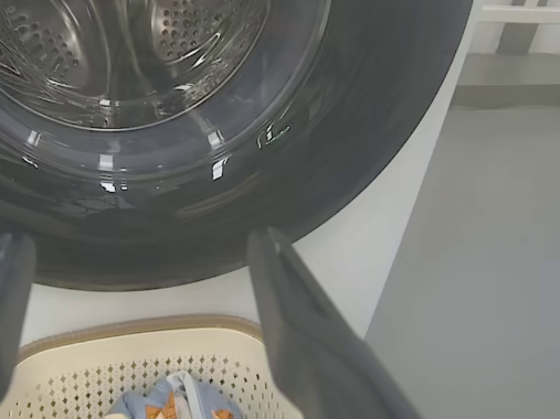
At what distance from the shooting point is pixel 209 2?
0.424 meters

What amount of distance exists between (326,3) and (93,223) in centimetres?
24.2

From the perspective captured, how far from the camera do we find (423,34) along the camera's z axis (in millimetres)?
405

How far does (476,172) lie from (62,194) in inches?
37.97

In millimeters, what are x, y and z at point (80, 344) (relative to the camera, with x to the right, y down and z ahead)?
(-188, 131, 507)

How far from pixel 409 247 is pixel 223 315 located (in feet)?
1.464

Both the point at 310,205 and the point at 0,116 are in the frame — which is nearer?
the point at 0,116

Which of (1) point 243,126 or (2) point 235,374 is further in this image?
(2) point 235,374

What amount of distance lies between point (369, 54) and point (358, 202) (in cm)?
16.8

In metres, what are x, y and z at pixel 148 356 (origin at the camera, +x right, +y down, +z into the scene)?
(-0.130, 0.148, 0.546)

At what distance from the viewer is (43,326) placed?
0.493 m

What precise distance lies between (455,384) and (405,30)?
47.6cm

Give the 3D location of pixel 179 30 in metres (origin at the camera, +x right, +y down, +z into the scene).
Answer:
(-0.080, -0.147, 0.431)

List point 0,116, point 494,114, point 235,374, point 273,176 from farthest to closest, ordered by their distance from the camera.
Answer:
1. point 494,114
2. point 235,374
3. point 273,176
4. point 0,116

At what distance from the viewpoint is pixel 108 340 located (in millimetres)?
519

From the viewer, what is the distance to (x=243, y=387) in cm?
58.7

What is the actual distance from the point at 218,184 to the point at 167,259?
0.249 feet

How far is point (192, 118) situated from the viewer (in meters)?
0.462

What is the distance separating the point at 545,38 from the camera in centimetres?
165.6

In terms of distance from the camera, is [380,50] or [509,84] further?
[509,84]

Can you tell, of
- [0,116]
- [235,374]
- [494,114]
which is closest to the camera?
[0,116]

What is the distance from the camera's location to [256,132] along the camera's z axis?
452 mm

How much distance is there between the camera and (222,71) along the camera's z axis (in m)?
0.456
